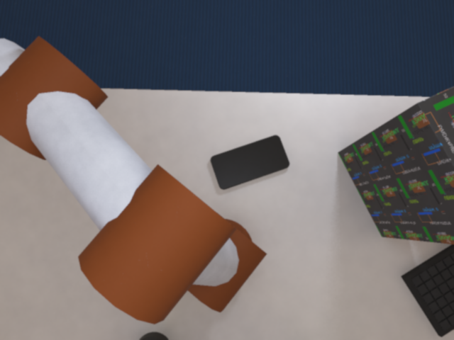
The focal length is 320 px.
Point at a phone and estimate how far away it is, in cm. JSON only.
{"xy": [250, 162], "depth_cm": 68.8}
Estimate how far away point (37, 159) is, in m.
0.698
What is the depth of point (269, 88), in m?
1.462
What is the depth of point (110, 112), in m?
0.715
